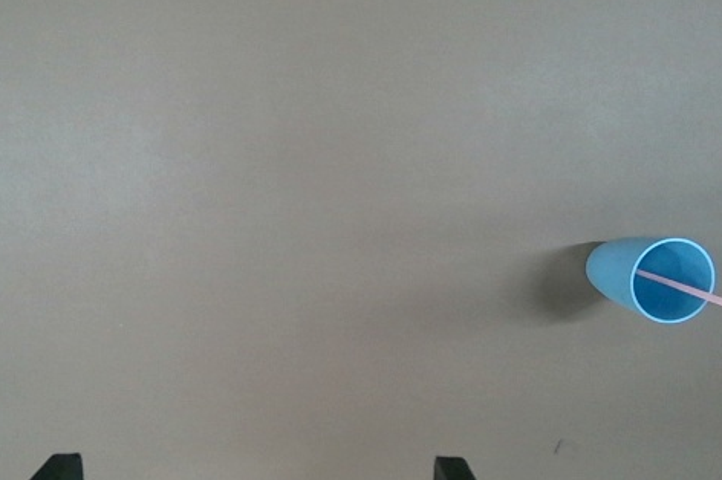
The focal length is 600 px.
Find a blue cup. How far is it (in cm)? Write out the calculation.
Position in the image: (679, 260)
Edges: (650, 237), (650, 318)
Span in the image = 318 - 237 = 81 px
True span ≈ 7.5 cm
Depth = focal length * true span / span in the image = 600 * 7.5 / 81 = 55.6 cm
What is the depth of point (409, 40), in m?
0.595
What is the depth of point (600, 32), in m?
0.599
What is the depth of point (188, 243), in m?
0.614
